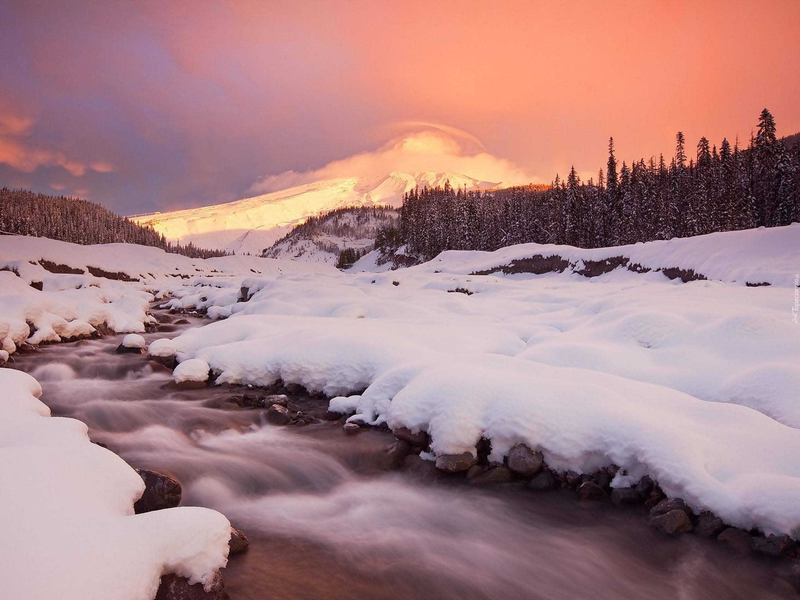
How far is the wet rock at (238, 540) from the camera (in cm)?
509.4
